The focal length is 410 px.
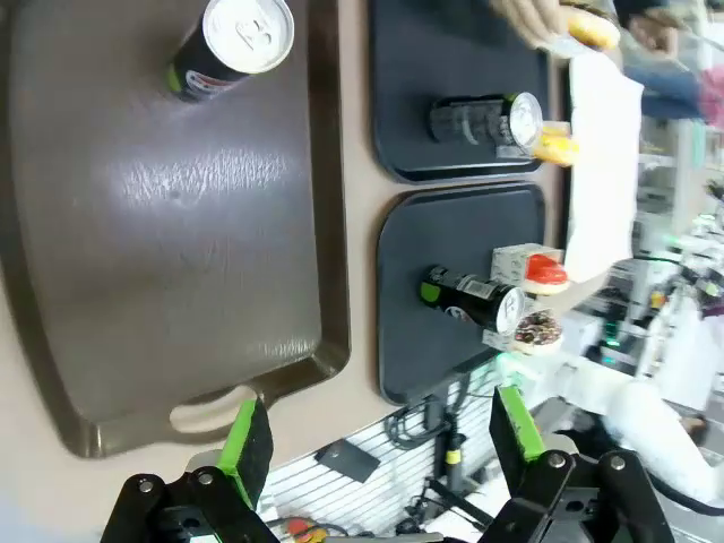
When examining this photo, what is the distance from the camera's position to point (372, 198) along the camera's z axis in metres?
0.404

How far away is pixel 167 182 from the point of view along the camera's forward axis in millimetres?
277

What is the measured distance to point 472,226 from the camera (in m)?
0.510

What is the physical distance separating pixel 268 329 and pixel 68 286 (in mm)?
184

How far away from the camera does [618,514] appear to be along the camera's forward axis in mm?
70

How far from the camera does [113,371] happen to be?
0.937ft

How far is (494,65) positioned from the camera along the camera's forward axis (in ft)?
1.484

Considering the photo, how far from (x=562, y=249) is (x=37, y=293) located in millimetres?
762

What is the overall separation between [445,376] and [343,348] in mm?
218

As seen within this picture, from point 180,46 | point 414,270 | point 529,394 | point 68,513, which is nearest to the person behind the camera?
point 180,46

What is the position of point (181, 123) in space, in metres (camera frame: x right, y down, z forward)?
(-0.143, -0.128, 0.269)

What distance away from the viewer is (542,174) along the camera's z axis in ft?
1.925

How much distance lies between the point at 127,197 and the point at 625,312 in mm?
2465

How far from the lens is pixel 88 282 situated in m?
0.257

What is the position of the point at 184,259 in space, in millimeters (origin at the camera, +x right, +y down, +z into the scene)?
(-148, -26, 303)

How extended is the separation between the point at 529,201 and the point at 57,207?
1.939ft

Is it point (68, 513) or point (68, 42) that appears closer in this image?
point (68, 42)

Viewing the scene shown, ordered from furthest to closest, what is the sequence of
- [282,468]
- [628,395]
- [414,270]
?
1. [628,395]
2. [282,468]
3. [414,270]

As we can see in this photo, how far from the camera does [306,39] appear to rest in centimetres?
30.6

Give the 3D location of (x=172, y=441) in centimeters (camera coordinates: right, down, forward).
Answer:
(-17.2, 13.0, 31.2)

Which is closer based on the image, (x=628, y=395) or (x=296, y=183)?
(x=296, y=183)

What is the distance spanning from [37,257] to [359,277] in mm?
302

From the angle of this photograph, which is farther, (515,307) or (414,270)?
(414,270)
